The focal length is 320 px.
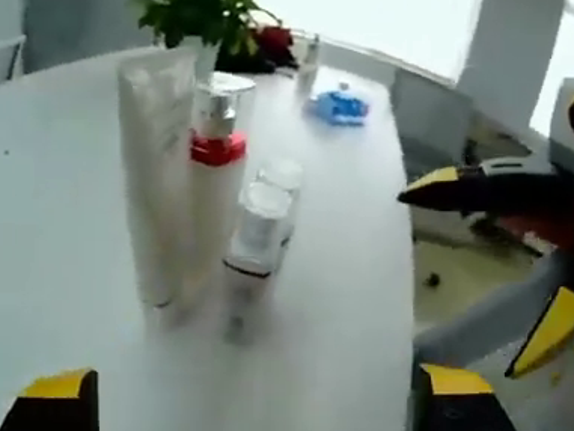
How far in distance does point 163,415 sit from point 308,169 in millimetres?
385

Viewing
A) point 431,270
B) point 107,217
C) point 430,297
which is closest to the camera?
point 107,217

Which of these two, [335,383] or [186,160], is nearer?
[186,160]

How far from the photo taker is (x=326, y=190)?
43.8cm

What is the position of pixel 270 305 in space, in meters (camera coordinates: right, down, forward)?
(-0.013, 0.074, 0.258)

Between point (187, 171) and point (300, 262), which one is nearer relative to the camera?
point (187, 171)

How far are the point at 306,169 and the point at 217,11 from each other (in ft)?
1.843

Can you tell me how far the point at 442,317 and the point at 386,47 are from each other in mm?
1635

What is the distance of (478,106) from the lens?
5.773 feet

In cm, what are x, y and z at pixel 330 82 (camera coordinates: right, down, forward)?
(18.5, -53.0, 119.0)

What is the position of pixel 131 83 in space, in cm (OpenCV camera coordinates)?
(-5.8, -5.2, 10.5)

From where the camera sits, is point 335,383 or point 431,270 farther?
point 431,270

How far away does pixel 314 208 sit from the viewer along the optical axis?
393mm

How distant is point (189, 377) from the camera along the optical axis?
0.187 meters

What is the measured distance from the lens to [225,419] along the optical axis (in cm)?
17.0

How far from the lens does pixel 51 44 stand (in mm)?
1990

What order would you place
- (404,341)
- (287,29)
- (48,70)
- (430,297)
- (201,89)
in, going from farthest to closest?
(430,297)
(287,29)
(48,70)
(404,341)
(201,89)

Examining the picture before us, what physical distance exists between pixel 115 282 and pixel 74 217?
106 millimetres

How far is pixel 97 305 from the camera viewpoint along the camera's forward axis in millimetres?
209

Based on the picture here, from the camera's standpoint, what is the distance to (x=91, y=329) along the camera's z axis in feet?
0.629

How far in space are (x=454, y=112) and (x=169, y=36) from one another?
48.87 inches

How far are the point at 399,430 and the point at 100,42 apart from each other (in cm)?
292.3

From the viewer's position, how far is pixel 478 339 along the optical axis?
0.213 metres
